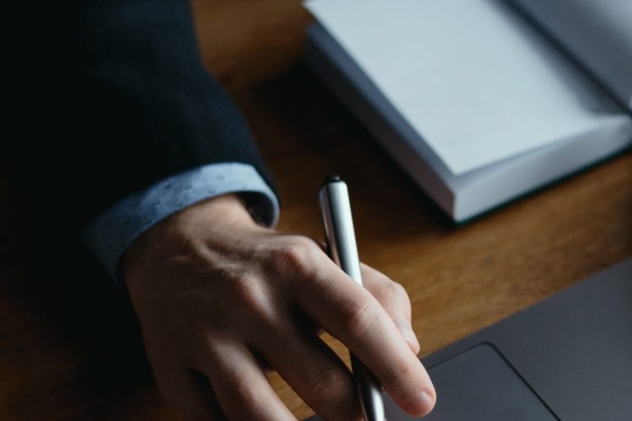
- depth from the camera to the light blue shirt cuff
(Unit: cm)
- 62.3 centimetres
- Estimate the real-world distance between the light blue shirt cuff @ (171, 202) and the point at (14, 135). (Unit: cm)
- 11.4 centimetres
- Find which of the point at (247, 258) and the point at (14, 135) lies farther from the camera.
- the point at (14, 135)
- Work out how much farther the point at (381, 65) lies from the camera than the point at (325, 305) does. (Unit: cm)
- 12.6 centimetres
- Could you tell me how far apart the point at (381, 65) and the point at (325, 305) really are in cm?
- 16.6 centimetres
